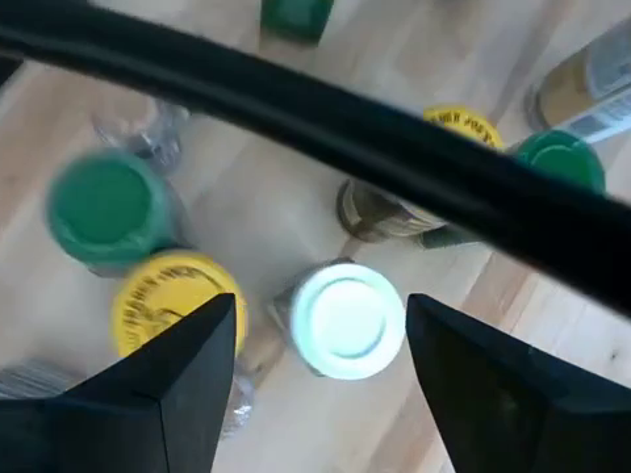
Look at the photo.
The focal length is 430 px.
Query: Is the white-lidded jar at (338, 310) on the gripper's right or left side?
Result: right
Query: how far r the fingers from the yellow-lidded jar at (178, 280)
(in mm)
Result: 69
Query: From the wrist camera view, how far is the green-lidded jar at (111, 212) from the fingertips? (in mm)
Result: 96
Query: how much further forward from the jaw tips to the white-lidded jar at (338, 310)
(in mm)
Result: 49
